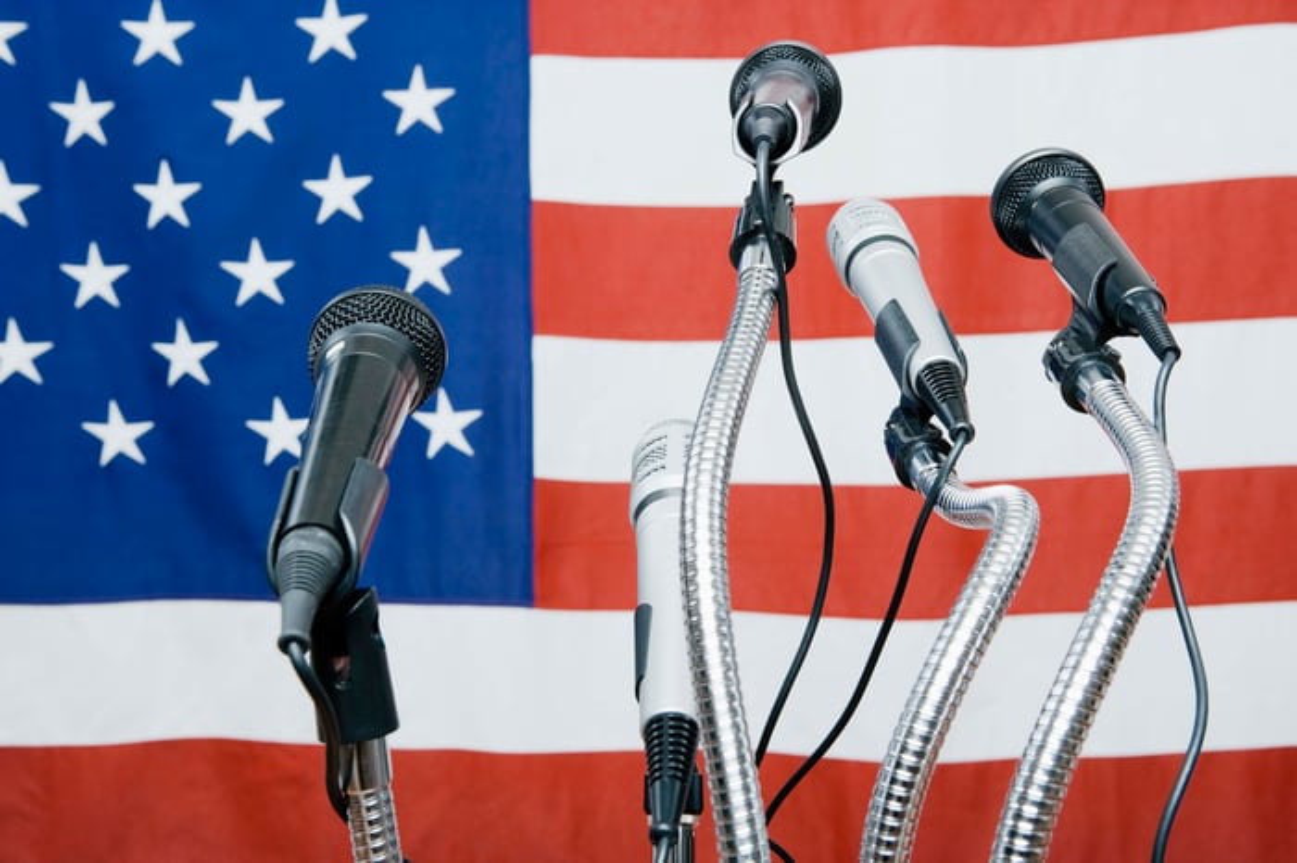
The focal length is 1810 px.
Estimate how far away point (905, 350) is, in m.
0.79
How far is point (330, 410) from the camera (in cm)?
68.6
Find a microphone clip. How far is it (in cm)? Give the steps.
Location: (1081, 358)
Opposite edges: (1077, 412), (1082, 308)
Size in pixels = sqrt((1082 - 1077)**2 + (412 - 308)**2) = 104 px
Actual size ~ 4.6 cm
Depth = focal length * actual size / size in pixels = 1810 * 4.6 / 104 = 80.1 cm
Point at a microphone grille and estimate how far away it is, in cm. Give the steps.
Location: (390, 317)
Opposite edges: (325, 308), (445, 349)
Size in pixels = sqrt((445 - 325)**2 + (349 - 308)**2) = 127 px
Actual size ~ 5.2 cm
Depth = focal length * actual size / size in pixels = 1810 * 5.2 / 127 = 74.1 cm
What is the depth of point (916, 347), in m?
0.79
